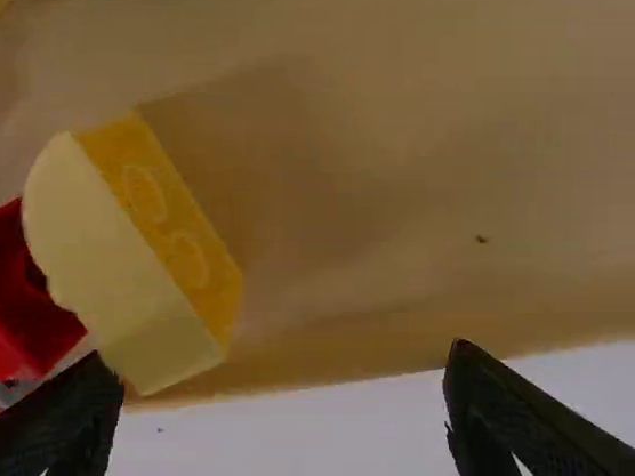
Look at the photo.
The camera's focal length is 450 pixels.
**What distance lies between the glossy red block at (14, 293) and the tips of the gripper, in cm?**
5.6 cm

